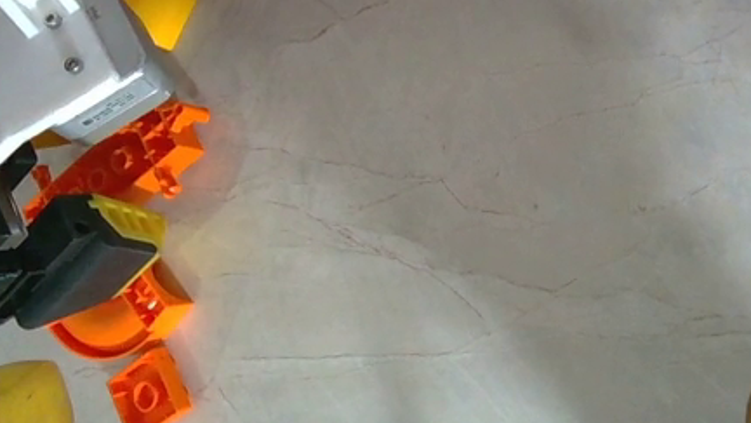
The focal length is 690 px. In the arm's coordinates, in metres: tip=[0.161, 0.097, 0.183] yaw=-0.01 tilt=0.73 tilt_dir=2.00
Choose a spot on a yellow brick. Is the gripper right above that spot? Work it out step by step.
Yellow brick: at (159, 0)
Where the gripper would land: (576, 313)
Offset right in the picture ≈ -0.189 m
Offset up in the picture ≈ 0.148 m
Picture right, in the arm's axes = (cos(yaw), sin(yaw)) = (cos(-0.01), sin(-0.01)) = (1.000, -0.010)
Picture up, in the arm's axes = (-sin(yaw), cos(yaw)) = (0.010, 1.000)
Move = offset right * picture right + offset up * picture up = -0.189 * (1.000, -0.010) + 0.148 * (0.010, 1.000) = (-0.188, 0.150) m
New position = tip + move = (0.161, 0.097) + (-0.188, 0.150) = (-0.027, 0.247) m
Length of the move = sqrt((-0.188)^2 + 0.150^2) = 0.241 m
Lined up (within 0.02 m)? 0.241 >= 0.02, so no
